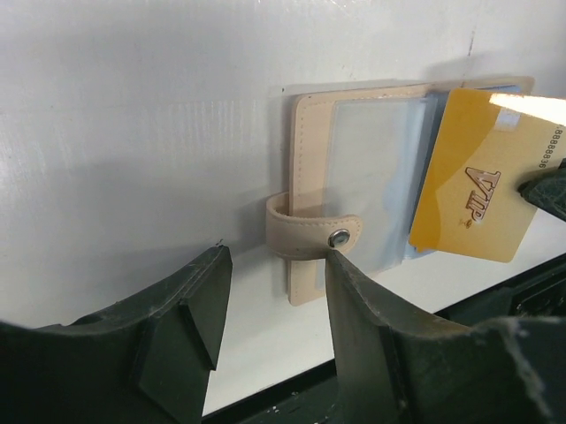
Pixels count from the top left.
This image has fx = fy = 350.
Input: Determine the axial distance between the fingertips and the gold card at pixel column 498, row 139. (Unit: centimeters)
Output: 4.8 cm more.
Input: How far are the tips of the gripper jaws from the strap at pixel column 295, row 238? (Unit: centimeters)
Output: That's about 1.2 cm.
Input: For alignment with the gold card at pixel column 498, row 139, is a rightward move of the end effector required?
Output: yes
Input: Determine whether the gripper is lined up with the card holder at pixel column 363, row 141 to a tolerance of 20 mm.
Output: no
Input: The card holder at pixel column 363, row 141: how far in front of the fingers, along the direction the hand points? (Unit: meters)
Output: 0.043 m forward.
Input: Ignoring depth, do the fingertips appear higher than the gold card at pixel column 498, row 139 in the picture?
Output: No.
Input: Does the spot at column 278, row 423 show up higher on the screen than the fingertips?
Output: No.
